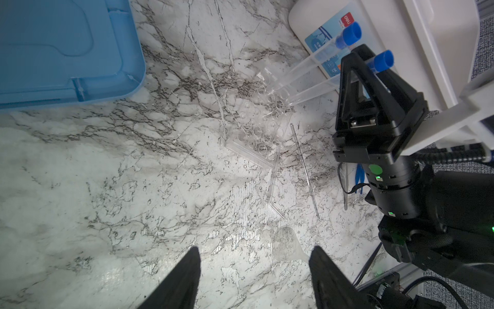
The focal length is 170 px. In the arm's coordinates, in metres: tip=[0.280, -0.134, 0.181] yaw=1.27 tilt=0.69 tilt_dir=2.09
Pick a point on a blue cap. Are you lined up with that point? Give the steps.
Blue cap: at (385, 59)
Spot straight below the gripper: (192, 199)
Gap right in the image: about 0.143 m
Gap up in the image: about 0.140 m
Image right, in the arm's axes = (cos(yaw), sin(yaw)) = (cos(1.27), sin(1.27)) = (0.296, 0.955)
Image up, in the arm's axes = (-sin(yaw), cos(yaw)) = (-0.955, 0.296)
Move = gap right * image right + gap up * image up = 0.143 * (0.296, 0.955) + 0.140 * (-0.955, 0.296) = (-0.091, 0.178) m
Goal = tip + move = (0.280, -0.134) + (-0.091, 0.178) = (0.189, 0.044) m
Distance to move = sqrt((-0.091)^2 + 0.178^2) = 0.200 m
Lined up (within 0.02 m)? 0.200 >= 0.02, so no
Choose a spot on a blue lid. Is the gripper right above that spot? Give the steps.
Blue lid: at (71, 52)
Spot straight below the gripper: (192, 199)
Gap right in the image: about -0.125 m
Gap up in the image: about 0.159 m
Image right, in the arm's axes = (cos(yaw), sin(yaw)) = (cos(1.27), sin(1.27)) = (0.296, 0.955)
Image up, in the arm's axes = (-sin(yaw), cos(yaw)) = (-0.955, 0.296)
Move = gap right * image right + gap up * image up = -0.125 * (0.296, 0.955) + 0.159 * (-0.955, 0.296) = (-0.189, -0.072) m
Goal = tip + move = (0.280, -0.134) + (-0.189, -0.072) = (0.091, -0.206) m
Distance to move = sqrt((-0.189)^2 + (-0.072)^2) = 0.202 m
Lined up (within 0.02 m)? 0.202 >= 0.02, so no
